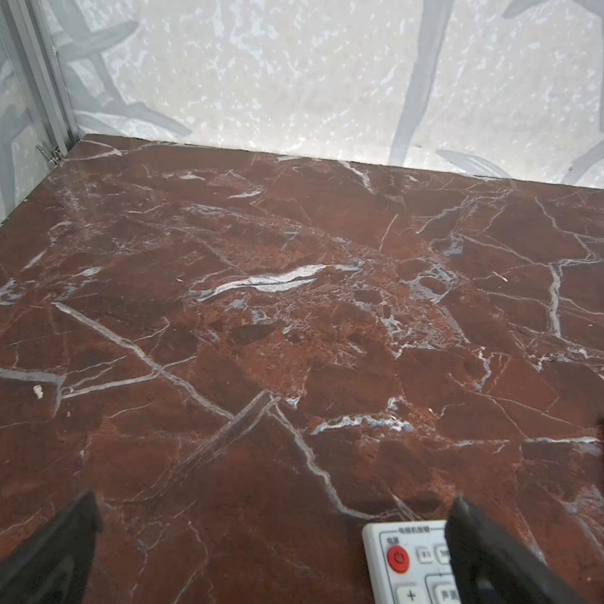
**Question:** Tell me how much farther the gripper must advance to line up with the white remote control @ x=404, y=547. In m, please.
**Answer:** 0.027 metres

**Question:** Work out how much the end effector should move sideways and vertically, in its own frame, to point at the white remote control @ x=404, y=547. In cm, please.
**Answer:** 5.5 centimetres to the right; 5.4 centimetres down

